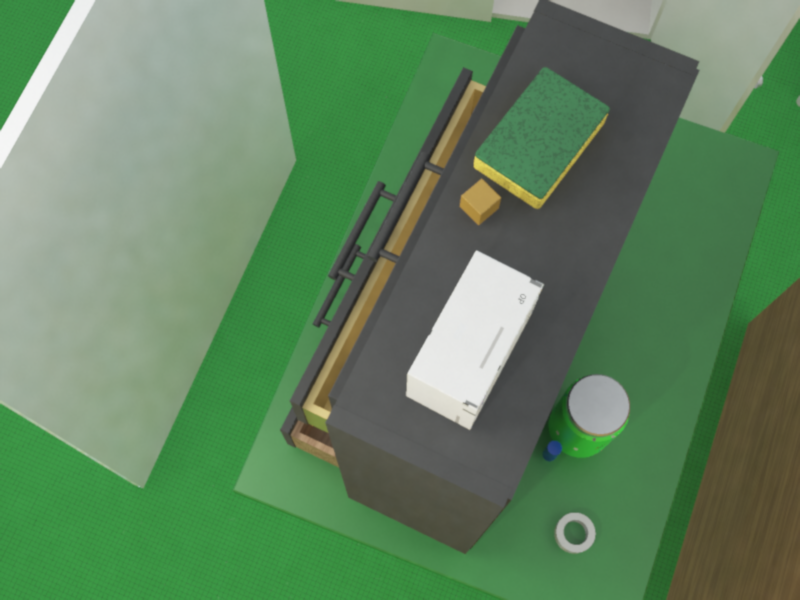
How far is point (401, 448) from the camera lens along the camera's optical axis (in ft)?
2.90

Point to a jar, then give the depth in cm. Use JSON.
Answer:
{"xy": [589, 415], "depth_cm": 124.7}

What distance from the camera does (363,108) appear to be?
2.30 meters

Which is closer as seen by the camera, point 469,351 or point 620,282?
point 469,351

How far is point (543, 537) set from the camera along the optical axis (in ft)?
4.40

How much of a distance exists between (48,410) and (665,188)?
3.062 ft

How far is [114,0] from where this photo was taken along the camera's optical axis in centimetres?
120.7

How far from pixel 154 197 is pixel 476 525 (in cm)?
77.1

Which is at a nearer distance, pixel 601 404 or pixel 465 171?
pixel 465 171

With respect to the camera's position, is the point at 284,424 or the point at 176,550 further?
the point at 176,550

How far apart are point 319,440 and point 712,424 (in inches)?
40.68

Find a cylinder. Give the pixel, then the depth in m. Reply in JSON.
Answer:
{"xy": [552, 451], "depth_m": 1.326}

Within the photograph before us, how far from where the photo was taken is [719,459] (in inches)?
77.42

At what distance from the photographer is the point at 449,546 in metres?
1.33

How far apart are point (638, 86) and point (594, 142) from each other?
0.08 meters

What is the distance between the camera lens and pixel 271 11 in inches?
93.61

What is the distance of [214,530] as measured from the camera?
79.11 inches

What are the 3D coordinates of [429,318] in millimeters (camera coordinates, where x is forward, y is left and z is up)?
(923, -26, -16)

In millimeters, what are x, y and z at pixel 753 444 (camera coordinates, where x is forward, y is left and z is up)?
(1772, -605, -247)
